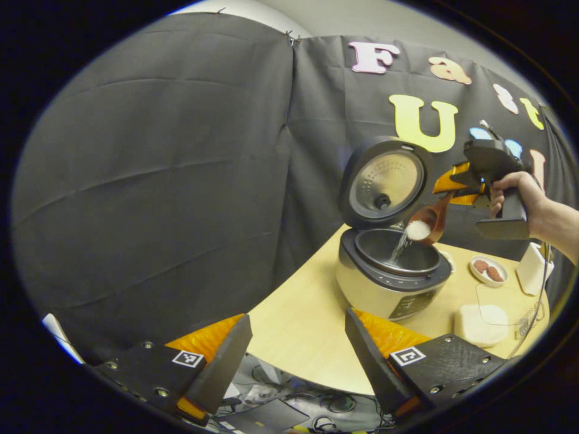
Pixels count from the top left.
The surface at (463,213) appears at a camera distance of 66.4 cm.
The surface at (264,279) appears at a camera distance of 107.2 cm.
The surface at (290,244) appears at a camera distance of 120.7 cm.
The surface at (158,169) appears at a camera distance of 52.6 cm.
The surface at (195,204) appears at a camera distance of 67.2 cm.
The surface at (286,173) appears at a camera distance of 101.3 cm.
